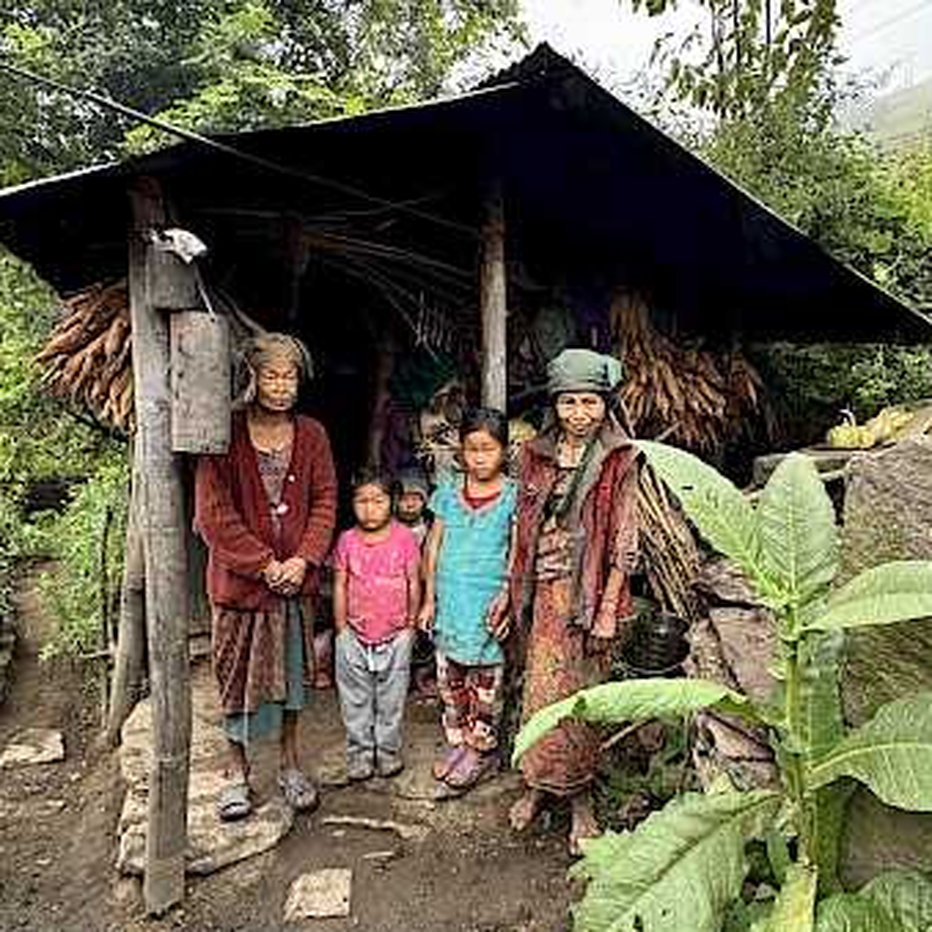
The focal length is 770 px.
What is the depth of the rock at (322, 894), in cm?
304.3
